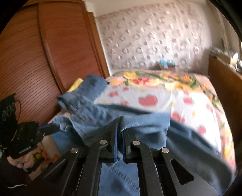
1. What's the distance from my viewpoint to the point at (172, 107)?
Approximately 288mm.
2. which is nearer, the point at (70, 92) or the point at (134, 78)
That's the point at (70, 92).
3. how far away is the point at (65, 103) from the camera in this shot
384mm or so.
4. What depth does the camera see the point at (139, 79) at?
Around 1191mm.
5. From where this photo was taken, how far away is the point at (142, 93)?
Maybe 401mm.
